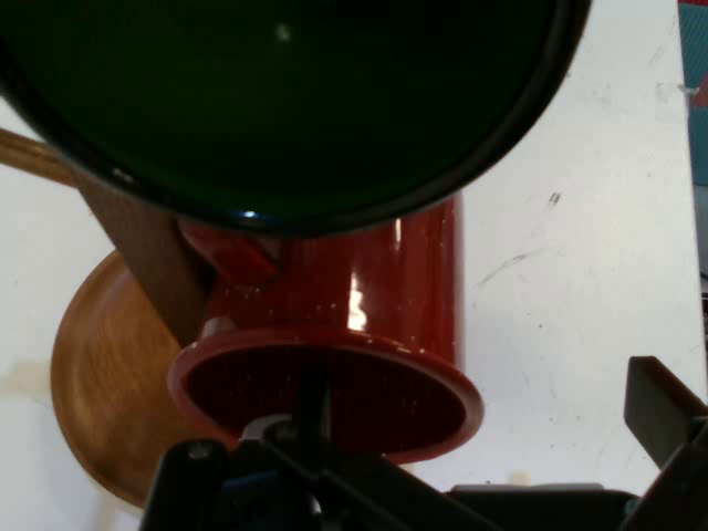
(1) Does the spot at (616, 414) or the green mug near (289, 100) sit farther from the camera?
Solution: Looks like the spot at (616, 414).
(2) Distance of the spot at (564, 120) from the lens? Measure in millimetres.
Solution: Somewhere near 376 mm.
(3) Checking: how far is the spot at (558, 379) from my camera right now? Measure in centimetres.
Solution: I'd say 30.4 cm.
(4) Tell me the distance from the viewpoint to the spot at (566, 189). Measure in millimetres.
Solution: 353 mm or so.
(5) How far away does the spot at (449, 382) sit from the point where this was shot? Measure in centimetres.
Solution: It's 18.5 cm away.
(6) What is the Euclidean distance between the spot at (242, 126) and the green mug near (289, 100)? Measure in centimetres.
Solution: Close to 1.0 cm.
